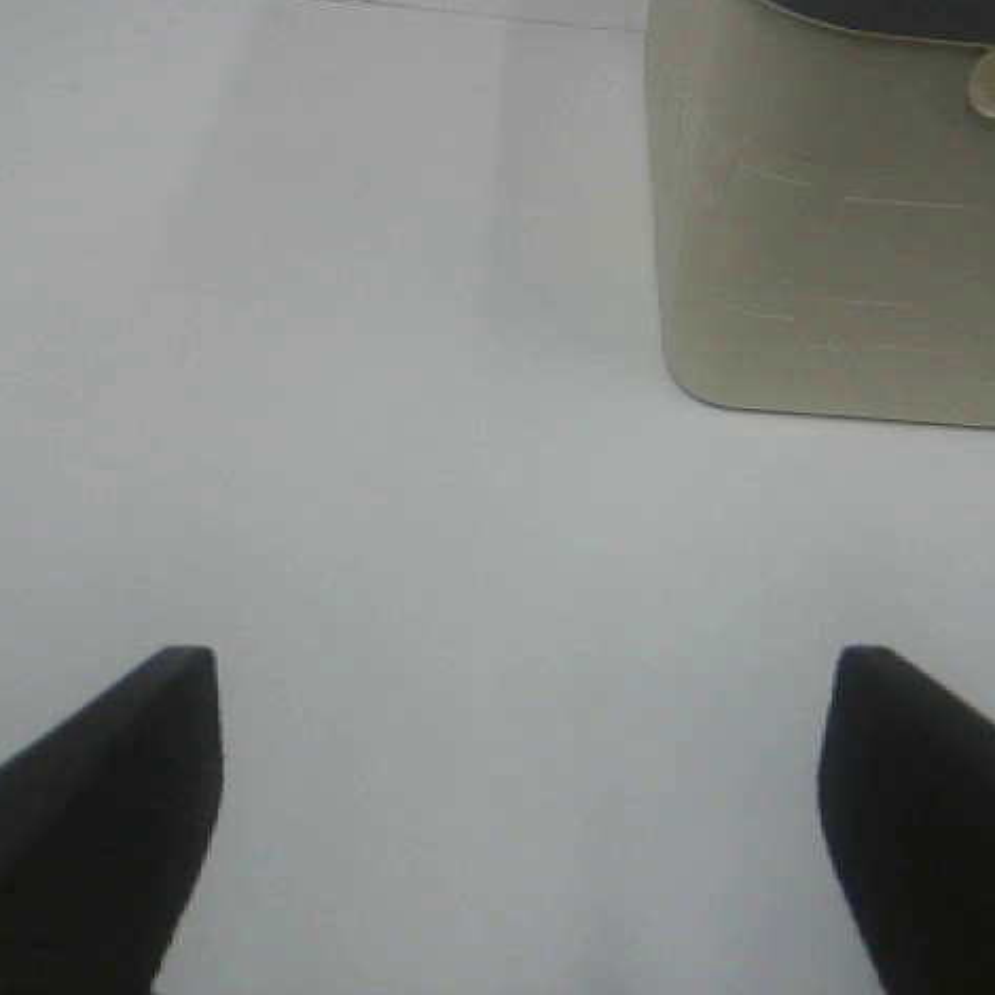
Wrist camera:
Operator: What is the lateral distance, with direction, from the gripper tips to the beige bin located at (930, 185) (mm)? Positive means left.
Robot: -127
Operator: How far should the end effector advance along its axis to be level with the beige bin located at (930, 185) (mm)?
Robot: 224
